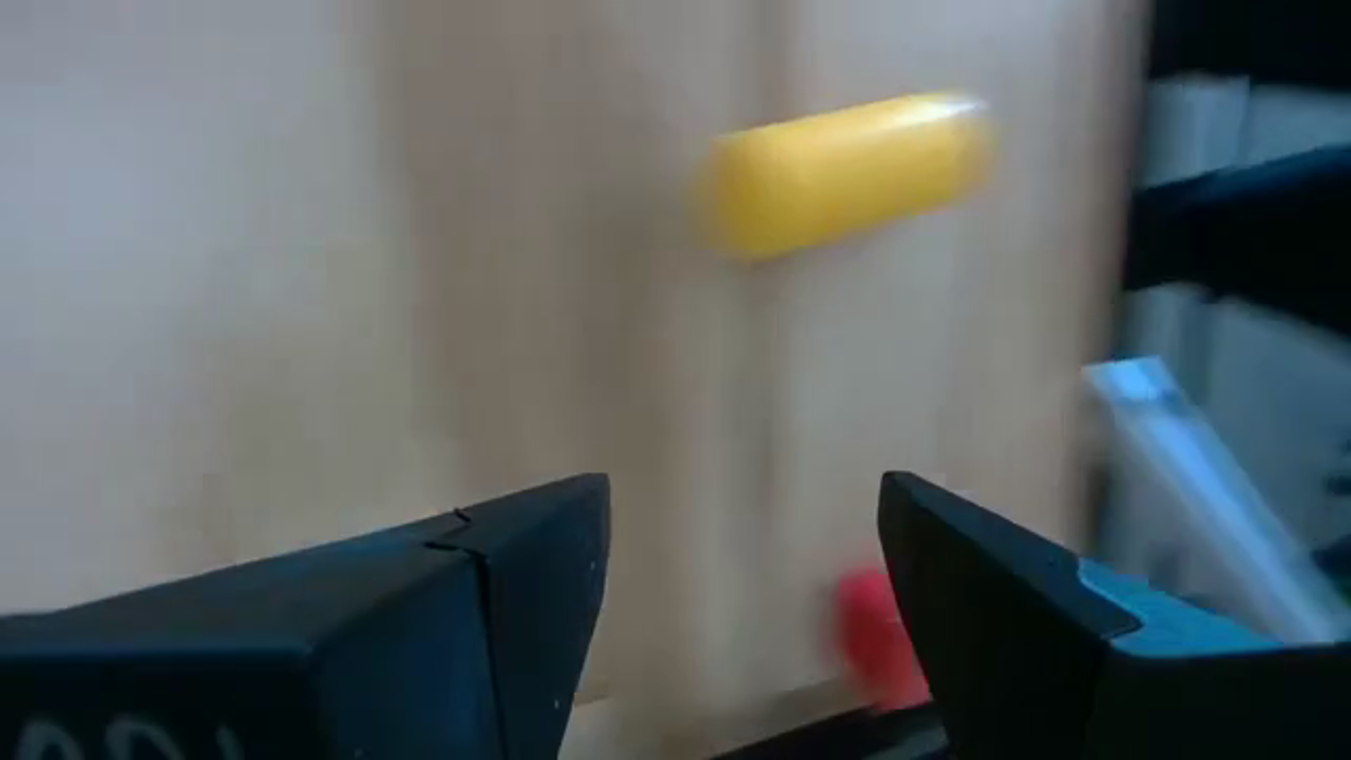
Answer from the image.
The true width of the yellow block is 2.9cm.
